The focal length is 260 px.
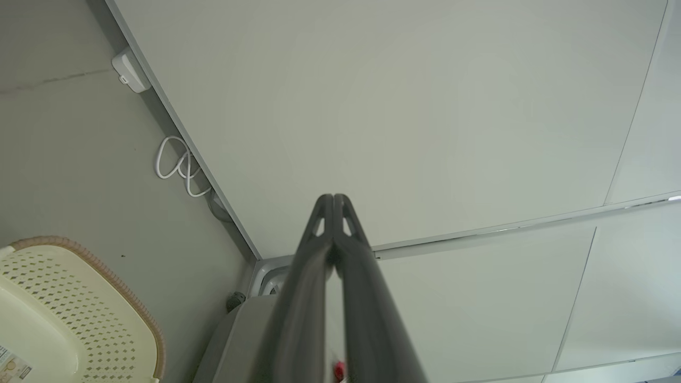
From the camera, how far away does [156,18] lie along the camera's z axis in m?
0.571

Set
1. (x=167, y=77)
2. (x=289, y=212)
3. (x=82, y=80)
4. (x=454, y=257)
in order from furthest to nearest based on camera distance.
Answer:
(x=454, y=257) > (x=289, y=212) > (x=167, y=77) > (x=82, y=80)

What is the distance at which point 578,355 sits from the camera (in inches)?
49.95

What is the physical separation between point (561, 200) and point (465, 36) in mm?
613

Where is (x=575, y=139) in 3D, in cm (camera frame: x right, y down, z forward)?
(65.0, -11.9, 70.0)

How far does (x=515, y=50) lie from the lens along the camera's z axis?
23.34 inches

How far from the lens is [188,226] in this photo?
29.66 inches

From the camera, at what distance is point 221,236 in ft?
2.922

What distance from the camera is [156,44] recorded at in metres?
0.598

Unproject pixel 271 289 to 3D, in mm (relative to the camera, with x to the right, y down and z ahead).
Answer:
(-269, 415, 1011)

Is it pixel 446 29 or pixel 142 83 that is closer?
pixel 446 29

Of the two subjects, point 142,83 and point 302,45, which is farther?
point 142,83

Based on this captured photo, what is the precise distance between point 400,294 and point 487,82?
83.3 cm

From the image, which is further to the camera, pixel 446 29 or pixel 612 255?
pixel 612 255

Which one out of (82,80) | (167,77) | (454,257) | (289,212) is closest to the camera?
(82,80)

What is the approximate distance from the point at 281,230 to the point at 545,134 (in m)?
0.841

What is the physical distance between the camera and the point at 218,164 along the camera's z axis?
30.18 inches

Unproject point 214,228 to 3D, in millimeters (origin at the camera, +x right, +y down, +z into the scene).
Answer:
(-421, 153, 865)

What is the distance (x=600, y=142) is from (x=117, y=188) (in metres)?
1.239

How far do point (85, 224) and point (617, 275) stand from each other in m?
1.664

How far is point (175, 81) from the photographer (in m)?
0.642

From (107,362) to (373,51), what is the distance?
784 millimetres

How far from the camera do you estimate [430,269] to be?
98.2 cm
